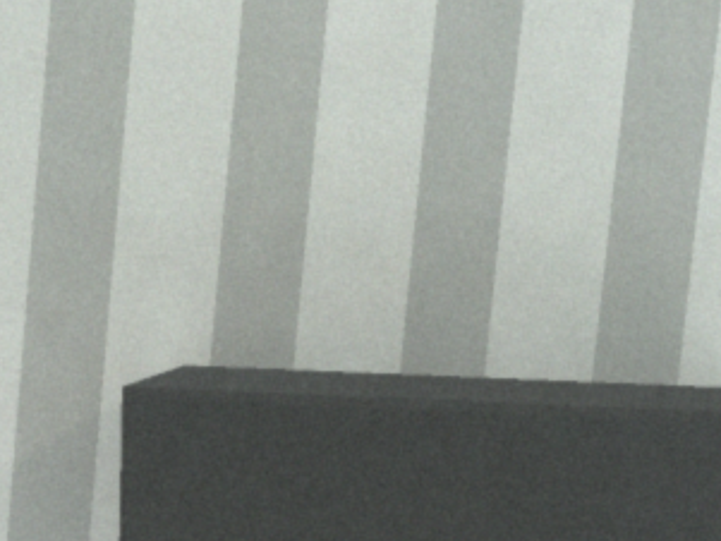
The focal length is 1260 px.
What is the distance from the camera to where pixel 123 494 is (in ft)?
0.50

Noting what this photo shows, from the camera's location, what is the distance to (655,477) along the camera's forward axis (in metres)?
0.14

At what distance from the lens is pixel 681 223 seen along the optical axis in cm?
16.7

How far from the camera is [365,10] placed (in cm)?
17.3

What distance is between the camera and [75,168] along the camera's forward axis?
180 millimetres
